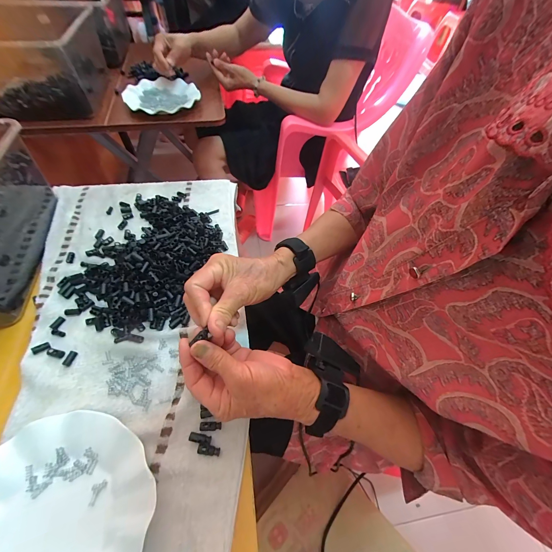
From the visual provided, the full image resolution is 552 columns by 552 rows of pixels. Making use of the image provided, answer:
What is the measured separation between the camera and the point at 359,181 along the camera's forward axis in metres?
0.362

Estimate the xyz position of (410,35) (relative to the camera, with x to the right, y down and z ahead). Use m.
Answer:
(0.382, -0.684, 0.706)

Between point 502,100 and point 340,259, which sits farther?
point 340,259

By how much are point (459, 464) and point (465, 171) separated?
0.268m

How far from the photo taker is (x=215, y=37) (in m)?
0.719

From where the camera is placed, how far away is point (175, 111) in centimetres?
62.0

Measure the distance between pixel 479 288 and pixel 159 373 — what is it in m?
0.352

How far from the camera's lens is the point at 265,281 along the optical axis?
29.0cm

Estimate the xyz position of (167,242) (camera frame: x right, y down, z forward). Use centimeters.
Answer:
(-17.1, -5.2, 39.1)

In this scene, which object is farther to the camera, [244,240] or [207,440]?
[244,240]

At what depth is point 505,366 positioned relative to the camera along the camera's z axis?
0.592 ft

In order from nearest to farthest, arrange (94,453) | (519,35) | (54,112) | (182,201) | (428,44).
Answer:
(519,35) < (94,453) < (182,201) < (54,112) < (428,44)

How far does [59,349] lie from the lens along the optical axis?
323 mm

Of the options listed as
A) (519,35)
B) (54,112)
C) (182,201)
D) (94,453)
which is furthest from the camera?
(54,112)

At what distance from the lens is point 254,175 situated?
846 millimetres

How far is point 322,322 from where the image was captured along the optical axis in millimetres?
370

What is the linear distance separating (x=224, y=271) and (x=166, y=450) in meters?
0.209

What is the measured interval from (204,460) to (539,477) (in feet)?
0.947

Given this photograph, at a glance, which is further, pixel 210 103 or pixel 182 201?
pixel 210 103

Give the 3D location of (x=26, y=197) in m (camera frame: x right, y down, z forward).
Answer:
(-0.376, -0.119, 0.374)

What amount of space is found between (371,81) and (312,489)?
3.779 ft

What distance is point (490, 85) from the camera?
182mm

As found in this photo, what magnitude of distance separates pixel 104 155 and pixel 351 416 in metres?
1.302
